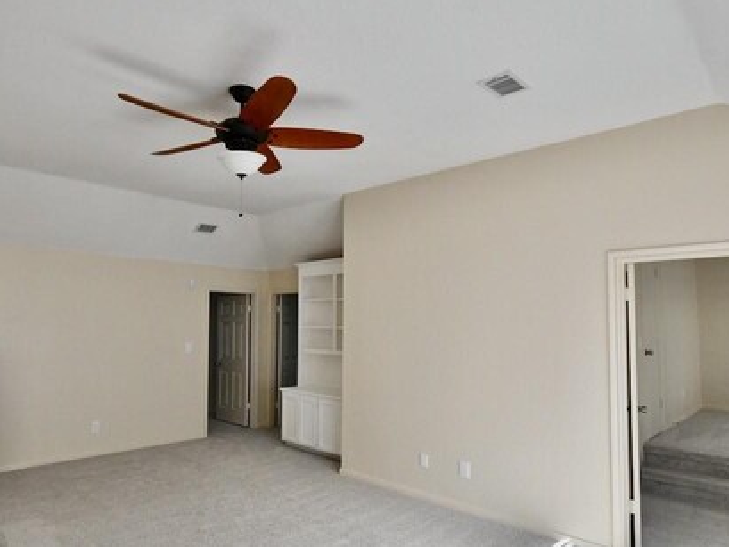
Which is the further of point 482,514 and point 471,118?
point 482,514

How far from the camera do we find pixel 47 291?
511 centimetres

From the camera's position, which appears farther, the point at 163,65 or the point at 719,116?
the point at 719,116

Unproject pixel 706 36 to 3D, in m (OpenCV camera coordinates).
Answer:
(1.50, -1.05, 2.41)

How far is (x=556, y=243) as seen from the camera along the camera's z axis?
3925 millimetres

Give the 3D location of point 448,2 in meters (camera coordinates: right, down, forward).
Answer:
(0.34, -1.15, 2.18)

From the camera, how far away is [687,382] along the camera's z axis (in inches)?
282

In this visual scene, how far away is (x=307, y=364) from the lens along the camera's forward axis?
665 cm

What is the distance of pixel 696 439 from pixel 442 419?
3145mm

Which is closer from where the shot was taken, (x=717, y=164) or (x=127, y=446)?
(x=717, y=164)

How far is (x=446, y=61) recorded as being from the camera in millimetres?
2677

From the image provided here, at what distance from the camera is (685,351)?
23.4 ft

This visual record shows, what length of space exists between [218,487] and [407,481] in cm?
179

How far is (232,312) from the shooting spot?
25.4 feet

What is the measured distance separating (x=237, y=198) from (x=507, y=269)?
3.07 m

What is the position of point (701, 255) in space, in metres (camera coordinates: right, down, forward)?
(2.10, -0.10, 3.36)

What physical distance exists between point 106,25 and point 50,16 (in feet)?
0.77

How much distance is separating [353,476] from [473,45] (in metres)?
4.08

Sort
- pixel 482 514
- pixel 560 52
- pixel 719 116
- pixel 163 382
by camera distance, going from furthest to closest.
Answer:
1. pixel 163 382
2. pixel 482 514
3. pixel 719 116
4. pixel 560 52

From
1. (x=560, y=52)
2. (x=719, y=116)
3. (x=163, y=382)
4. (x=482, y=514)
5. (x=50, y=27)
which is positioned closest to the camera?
(x=50, y=27)

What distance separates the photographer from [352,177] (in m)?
4.73

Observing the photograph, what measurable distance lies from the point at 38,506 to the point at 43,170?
2.96 m

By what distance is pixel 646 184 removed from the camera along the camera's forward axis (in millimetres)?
3587
